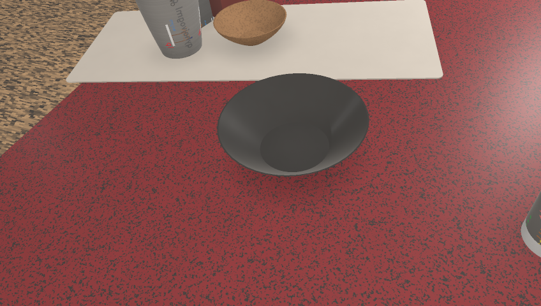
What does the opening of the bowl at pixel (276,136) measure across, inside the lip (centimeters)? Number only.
17

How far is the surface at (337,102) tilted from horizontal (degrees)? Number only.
46

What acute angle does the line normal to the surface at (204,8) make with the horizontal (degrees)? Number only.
0

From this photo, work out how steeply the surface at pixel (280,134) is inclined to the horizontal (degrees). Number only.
0

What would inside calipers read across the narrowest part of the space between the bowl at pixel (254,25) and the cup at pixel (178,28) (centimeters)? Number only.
2

